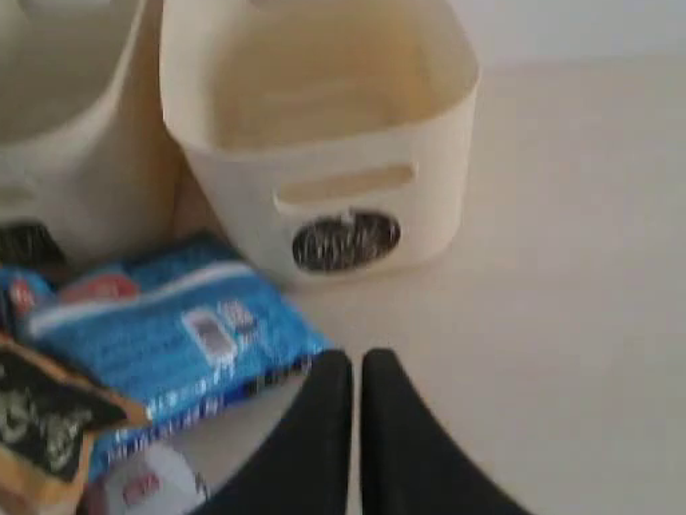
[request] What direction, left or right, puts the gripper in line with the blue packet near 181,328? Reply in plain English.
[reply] Left, as far as I can tell.
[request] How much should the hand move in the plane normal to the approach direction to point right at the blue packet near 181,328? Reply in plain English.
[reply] It's 9.5 centimeters left and 10.6 centimeters down in the gripper's frame.
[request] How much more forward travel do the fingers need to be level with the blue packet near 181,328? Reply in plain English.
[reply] That'd be 21.0 centimeters.
